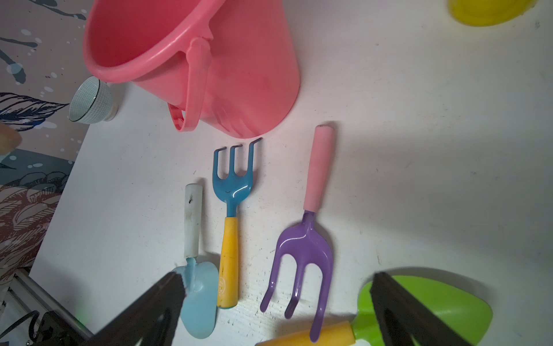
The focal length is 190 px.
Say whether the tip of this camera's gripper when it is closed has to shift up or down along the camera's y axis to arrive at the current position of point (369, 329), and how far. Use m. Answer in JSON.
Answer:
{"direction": "down", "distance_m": 0.091}

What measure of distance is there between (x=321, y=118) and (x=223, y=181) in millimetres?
163

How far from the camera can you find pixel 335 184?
0.242 meters

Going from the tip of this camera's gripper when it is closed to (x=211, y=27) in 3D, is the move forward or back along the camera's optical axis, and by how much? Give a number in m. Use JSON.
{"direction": "forward", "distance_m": 0.039}

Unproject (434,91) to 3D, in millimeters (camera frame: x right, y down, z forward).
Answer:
(183, -86, 226)

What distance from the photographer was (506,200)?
179 mm

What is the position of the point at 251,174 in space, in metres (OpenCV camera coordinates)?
(-0.035, 0.005, 0.267)

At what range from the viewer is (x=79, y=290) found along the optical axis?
14.81 inches

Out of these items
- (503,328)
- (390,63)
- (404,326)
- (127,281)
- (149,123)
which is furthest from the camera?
(149,123)

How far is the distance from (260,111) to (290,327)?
241 mm

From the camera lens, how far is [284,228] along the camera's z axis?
25.3cm

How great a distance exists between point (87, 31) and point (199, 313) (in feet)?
1.064

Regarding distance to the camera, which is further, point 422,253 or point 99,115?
point 99,115

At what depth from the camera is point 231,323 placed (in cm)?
24.9

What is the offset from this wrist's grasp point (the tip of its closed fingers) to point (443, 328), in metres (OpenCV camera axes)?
(0.052, -0.004, -0.034)

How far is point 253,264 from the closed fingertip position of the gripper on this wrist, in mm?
178

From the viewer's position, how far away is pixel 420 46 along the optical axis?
0.244m

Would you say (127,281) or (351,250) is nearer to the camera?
(351,250)

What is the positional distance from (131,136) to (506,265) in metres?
0.615

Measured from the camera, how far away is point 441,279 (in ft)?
0.601

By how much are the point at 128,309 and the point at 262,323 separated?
0.689 ft

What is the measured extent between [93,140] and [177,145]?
1.040 ft

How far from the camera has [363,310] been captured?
0.197m

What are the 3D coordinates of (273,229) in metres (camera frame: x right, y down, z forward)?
(-0.005, 0.072, 0.258)

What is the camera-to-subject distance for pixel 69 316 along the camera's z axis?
0.367m

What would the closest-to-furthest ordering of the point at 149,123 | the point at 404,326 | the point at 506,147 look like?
the point at 404,326 < the point at 506,147 < the point at 149,123
